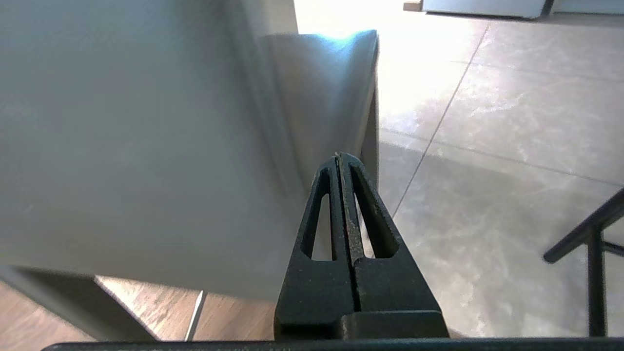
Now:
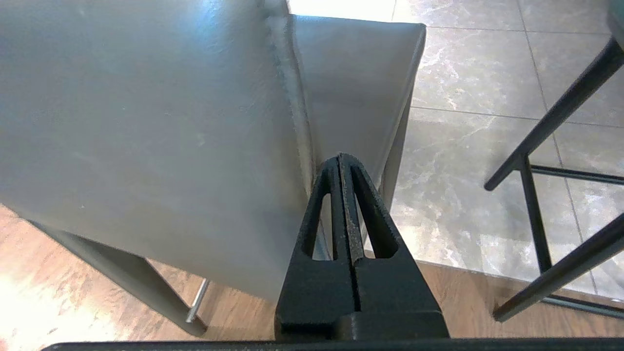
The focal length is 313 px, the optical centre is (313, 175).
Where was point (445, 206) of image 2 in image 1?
[487, 269]
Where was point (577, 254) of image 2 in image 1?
out of view
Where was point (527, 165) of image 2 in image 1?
[597, 240]
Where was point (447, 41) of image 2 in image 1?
[532, 86]
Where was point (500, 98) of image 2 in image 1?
[588, 157]
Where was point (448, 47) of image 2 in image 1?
[531, 92]
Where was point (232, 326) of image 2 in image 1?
[225, 339]
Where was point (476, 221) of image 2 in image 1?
[524, 295]
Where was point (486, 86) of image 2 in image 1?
[571, 140]
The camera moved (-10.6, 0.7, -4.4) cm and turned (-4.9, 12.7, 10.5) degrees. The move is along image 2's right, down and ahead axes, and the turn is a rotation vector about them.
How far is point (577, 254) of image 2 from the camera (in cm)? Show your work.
Same point in image 1: out of view, so can't triangulate
Depth by eye ≈ 51.9 cm
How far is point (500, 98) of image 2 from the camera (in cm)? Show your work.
Same point in image 1: (588, 157)
Lens distortion: small
Corrected for the turn = (588, 157) rotated by (4.9, -12.7, -10.5) degrees = (478, 97)
Parallax in x = 478 - 500 = -22 px
Pixels from centre = 478 - 313 = 165 px
Depth = (focal length × move right - pixels from centre × move ahead) / parallax = (313 × (-10.6) - 165 × (-4.4)) / (-22) = (-3317.8 - (-726)) / (-22) = -2591.8 / (-22) = 117.8 cm
